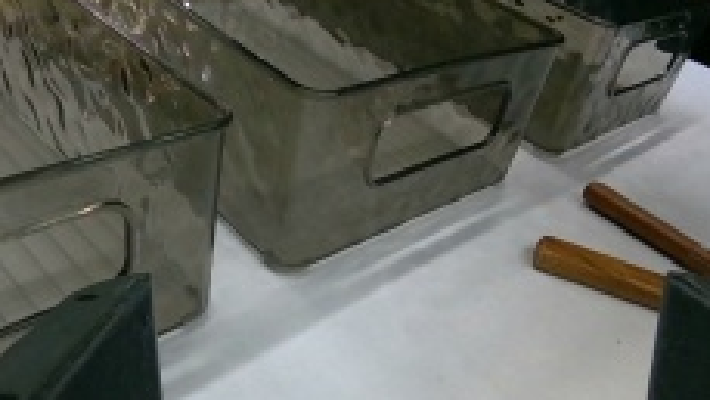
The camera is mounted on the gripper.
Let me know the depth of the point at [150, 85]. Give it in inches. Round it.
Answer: 9 inches
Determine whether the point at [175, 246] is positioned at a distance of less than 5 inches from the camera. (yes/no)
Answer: No
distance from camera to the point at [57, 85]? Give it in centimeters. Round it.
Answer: 27 centimeters
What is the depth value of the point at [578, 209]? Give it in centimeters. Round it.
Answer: 34 centimeters
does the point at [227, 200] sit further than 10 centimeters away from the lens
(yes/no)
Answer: Yes
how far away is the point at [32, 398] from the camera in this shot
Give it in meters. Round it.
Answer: 0.06 meters
